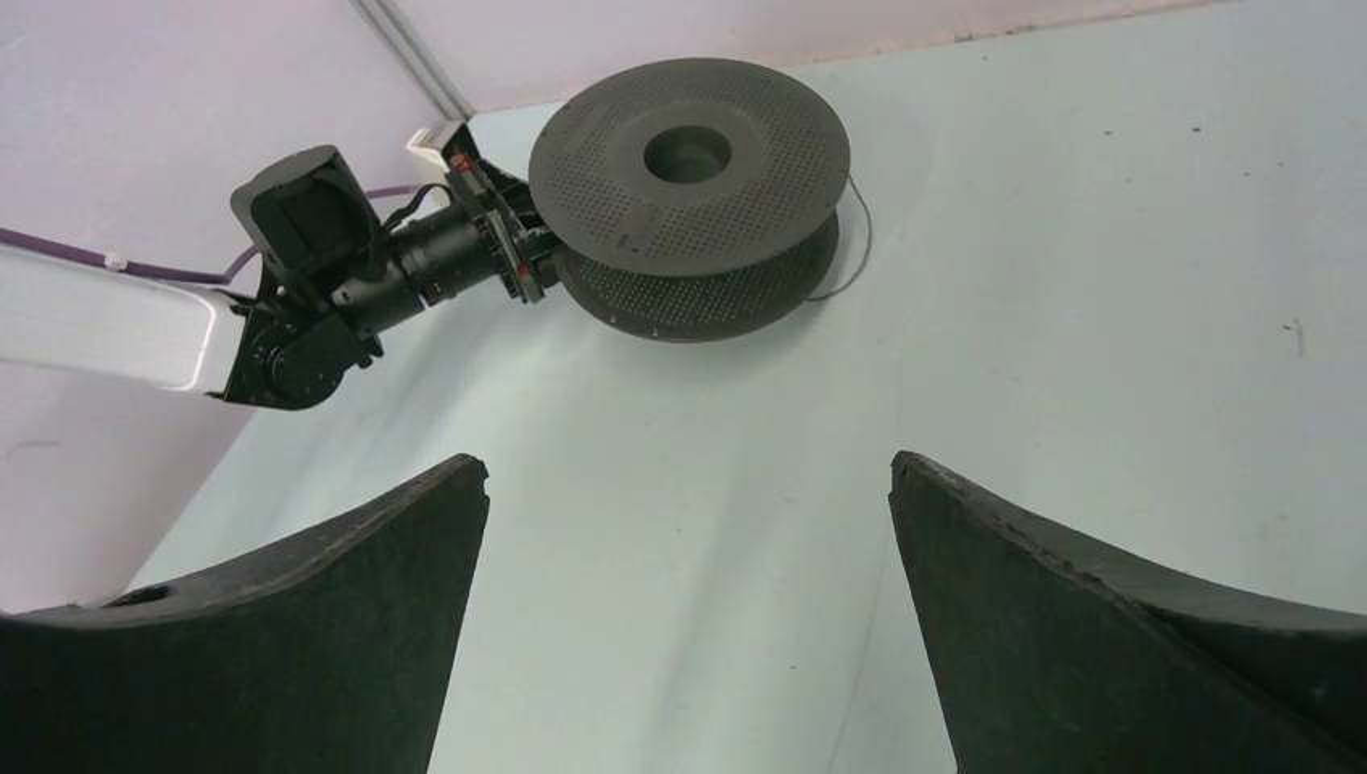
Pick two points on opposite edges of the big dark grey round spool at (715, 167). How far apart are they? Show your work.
Physical size ≈ 19.4 cm
Opposite edges: (529, 167), (847, 167)
Apparent size = 847 - 529 = 318 px
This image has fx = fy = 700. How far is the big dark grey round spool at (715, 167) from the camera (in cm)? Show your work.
Distance = focal length * physical size / apparent size = 700 * 19.4 / 318 = 42.7 cm
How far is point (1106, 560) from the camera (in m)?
0.089
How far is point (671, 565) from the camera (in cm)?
43.7
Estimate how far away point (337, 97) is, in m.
0.846
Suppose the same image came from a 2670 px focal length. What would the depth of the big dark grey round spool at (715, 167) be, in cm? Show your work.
Distance = focal length * physical size / apparent size = 2670 * 19.4 / 318 = 162.9 cm
